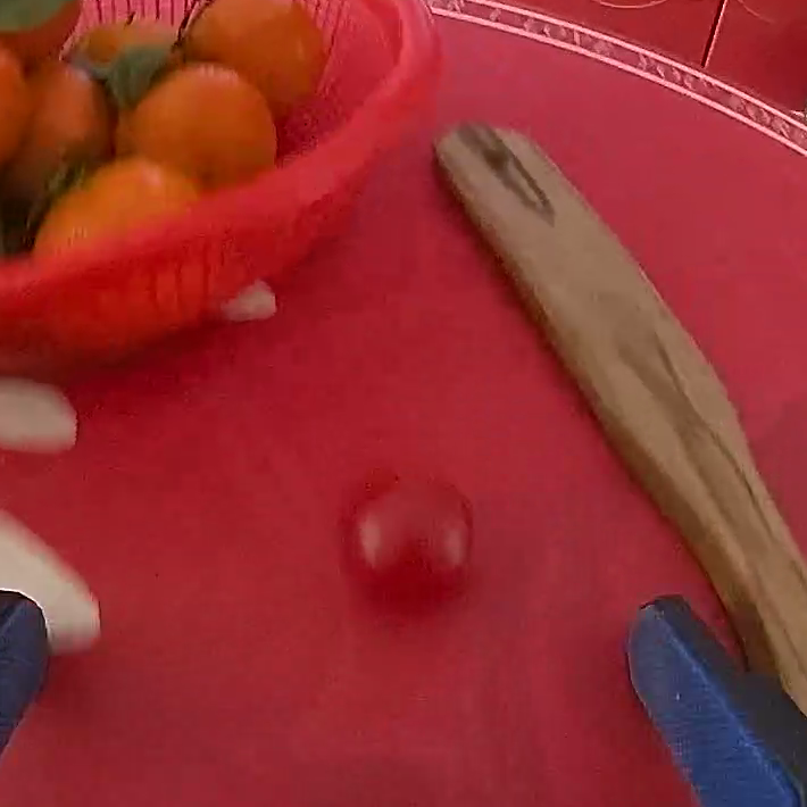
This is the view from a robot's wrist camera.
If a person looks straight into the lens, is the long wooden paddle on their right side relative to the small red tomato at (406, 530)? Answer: No
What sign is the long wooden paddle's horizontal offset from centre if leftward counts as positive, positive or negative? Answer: Negative
